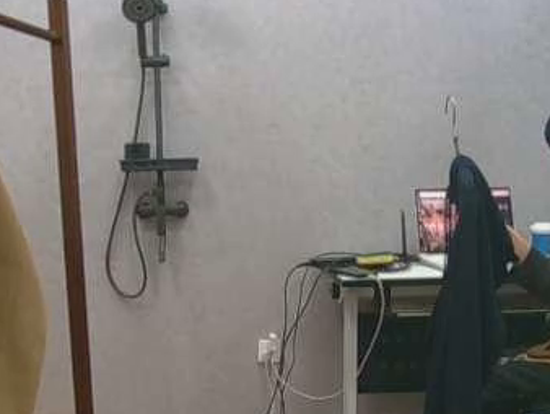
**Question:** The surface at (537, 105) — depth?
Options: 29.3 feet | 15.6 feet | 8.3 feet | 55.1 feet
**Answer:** 8.3 feet

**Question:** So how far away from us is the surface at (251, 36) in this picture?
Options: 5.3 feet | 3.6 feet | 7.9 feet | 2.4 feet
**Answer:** 7.9 feet

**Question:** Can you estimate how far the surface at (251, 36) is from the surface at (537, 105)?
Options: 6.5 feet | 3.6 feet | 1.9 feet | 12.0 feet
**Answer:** 3.6 feet

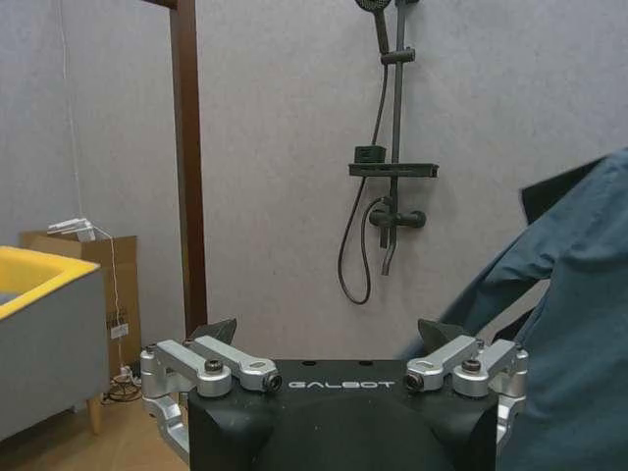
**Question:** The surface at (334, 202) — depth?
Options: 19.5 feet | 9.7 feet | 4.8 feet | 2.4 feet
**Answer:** 4.8 feet

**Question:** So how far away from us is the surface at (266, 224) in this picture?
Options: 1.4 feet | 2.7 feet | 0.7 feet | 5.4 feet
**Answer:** 5.4 feet

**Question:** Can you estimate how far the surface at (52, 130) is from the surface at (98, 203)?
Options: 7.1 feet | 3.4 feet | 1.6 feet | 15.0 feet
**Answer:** 1.6 feet

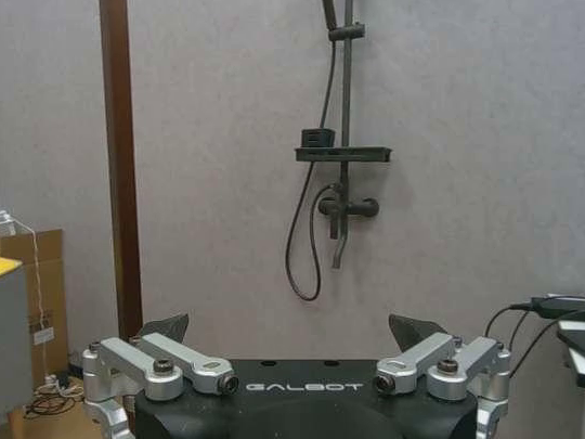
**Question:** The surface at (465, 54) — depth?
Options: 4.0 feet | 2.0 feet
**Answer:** 4.0 feet

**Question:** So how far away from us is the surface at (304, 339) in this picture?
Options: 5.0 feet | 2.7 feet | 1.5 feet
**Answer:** 5.0 feet

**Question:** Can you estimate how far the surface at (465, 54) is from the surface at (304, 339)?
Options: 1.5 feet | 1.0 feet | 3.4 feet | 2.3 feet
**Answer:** 3.4 feet

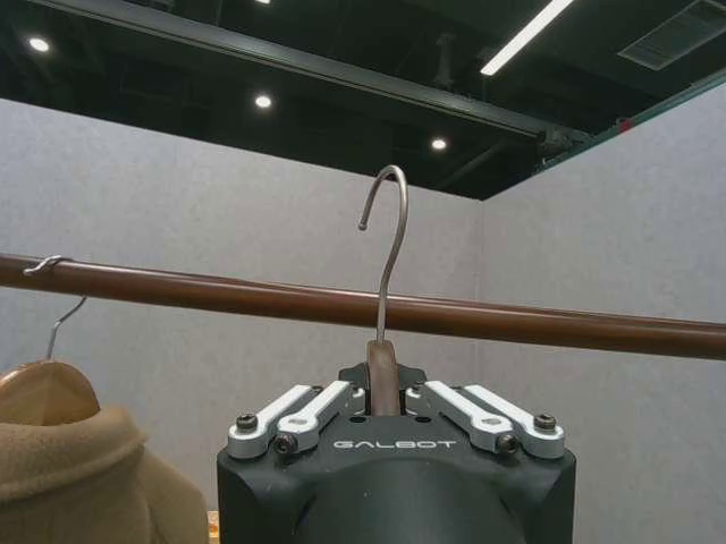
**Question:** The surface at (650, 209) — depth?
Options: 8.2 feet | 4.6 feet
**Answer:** 4.6 feet

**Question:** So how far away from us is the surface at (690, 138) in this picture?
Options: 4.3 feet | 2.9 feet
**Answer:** 4.3 feet

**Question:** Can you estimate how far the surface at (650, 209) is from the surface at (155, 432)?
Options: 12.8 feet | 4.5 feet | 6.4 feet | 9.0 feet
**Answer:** 6.4 feet

